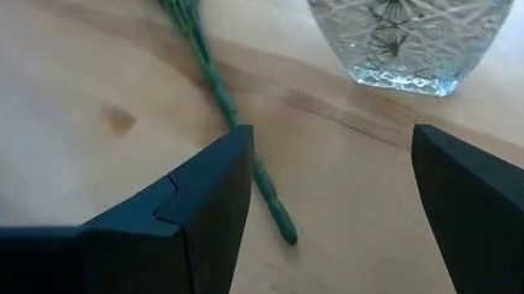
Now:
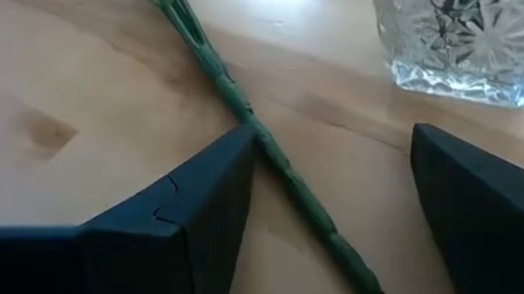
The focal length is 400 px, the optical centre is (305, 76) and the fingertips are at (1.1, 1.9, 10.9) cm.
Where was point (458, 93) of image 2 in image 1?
[398, 86]
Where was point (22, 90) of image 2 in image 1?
[102, 92]
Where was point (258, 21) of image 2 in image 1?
[264, 36]
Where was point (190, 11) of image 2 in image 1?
[203, 37]
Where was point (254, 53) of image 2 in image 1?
[257, 60]
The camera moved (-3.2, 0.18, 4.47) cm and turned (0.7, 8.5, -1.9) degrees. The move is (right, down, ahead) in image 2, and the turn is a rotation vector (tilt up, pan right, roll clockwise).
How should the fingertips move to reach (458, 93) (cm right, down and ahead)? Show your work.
In image 1: (398, 86)
Lens distortion: small
With the camera's turn undone = (398, 86) rotated by (-0.7, -8.5, 1.9) degrees = (337, 93)
Shift in x = 337 - 458 = -121 px
Pixels from centre = 337 - 305 = 32 px
Depth = (focal length * move right - pixels from centre * move ahead) / shift = (400 * (-3.2) - 32 * 4.47) / (-121) = (-1280 - 143.04) / (-121) = -1423.04 / (-121) = 11.8 cm
Right of the camera = (x - centre x) * depth / focal length = (458 - 305) * 11.8 / 400 = 4.5 cm
Down from the camera = (y - centre y) * depth / focal length = (93 - 76) * 11.8 / 400 = 0.5 cm
From the fingertips = (right, down, depth) - fingertips = (4.5, 0.5, 11.8) - (1.1, 1.9, 10.9) = (3.4, -1.4, 0.9) cm
Between the fingers? maybe
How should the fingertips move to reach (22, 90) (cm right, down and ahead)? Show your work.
In image 1: (102, 92)
Lens distortion: small
With the camera's turn undone = (102, 92) rotated by (-0.7, -8.5, 1.9) degrees = (20, 90)
Shift in x = 20 - 22 = -2 px, too small to triangulate
Depth ≈ 13.0 cm
Right of the camera = (x - centre x) * depth / focal length = (22 - 305) * 13.0 / 400 = -9.2 cm
Down from the camera = (y - centre y) * depth / focal length = (90 - 76) * 13.0 / 400 = 0.5 cm
From the fingertips = (right, down, depth) - fingertips = (-9.2, 0.5, 13.0) - (1.1, 1.9, 10.9) = (-10.3, -1.4, 2.1) cm
Between the fingers? no
